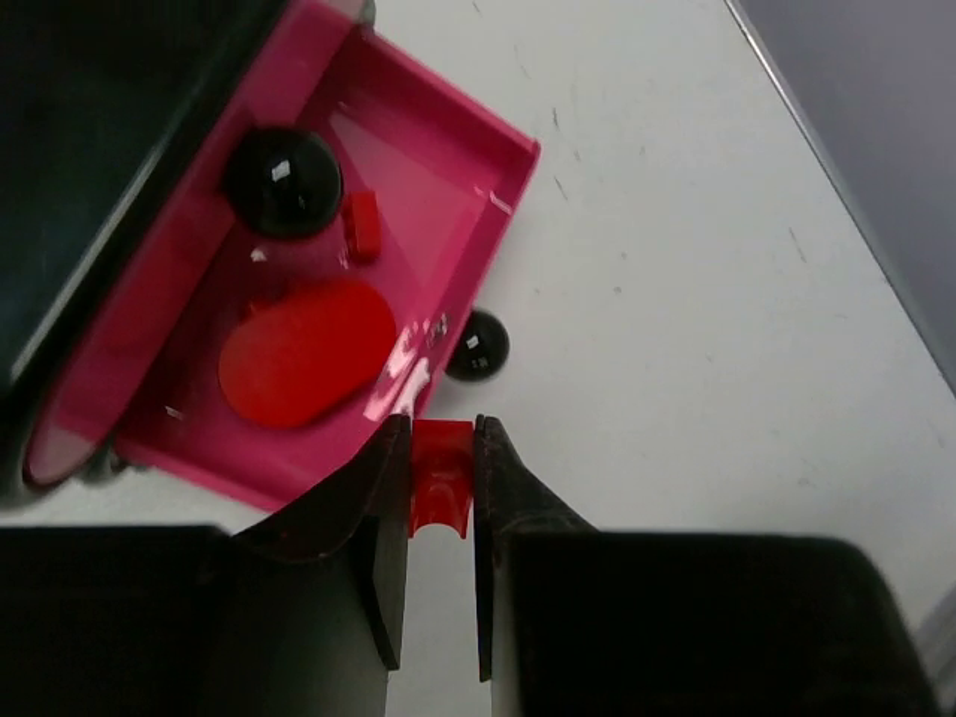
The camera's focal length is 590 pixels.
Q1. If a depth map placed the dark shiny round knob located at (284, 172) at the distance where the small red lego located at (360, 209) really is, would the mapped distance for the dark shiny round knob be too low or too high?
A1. Too high.

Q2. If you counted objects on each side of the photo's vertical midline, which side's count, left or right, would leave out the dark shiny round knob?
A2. Right.

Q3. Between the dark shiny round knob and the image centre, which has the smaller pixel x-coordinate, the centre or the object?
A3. The object.

